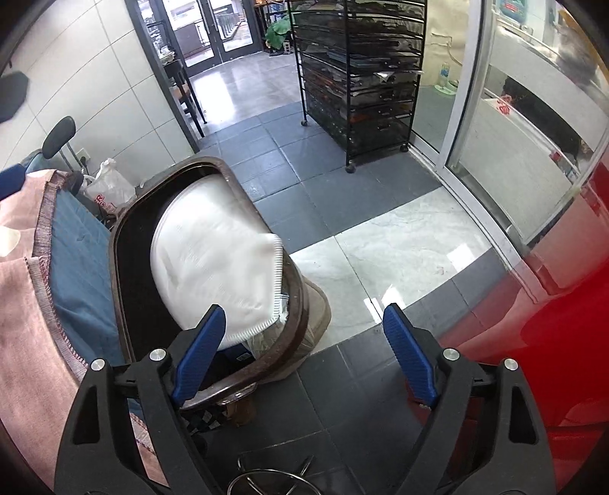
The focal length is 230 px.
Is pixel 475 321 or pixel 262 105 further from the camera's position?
pixel 262 105

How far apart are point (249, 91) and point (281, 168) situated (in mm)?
1579

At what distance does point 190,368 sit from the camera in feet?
0.23

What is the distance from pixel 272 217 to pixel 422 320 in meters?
0.65

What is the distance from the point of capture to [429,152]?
2.954ft

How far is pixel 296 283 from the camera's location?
0.19m

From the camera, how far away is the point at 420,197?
859 mm

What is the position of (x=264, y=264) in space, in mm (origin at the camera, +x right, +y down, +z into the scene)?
(-33, 14, 187)

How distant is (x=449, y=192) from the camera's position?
856 mm

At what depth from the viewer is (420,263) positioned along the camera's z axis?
728 mm

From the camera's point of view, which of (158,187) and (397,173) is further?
(397,173)

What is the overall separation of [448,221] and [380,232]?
0.30 metres

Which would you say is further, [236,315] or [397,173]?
[397,173]

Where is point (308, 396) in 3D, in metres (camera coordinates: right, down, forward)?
(0.008, 0.430, 0.573)

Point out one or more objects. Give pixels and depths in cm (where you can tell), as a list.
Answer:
- bin (122, 244): 26.4 cm
- mask (213, 267)

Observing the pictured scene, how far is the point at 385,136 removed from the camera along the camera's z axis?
34.80 inches

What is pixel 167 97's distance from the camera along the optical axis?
0.86m

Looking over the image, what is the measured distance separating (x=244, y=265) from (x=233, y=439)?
0.69 m
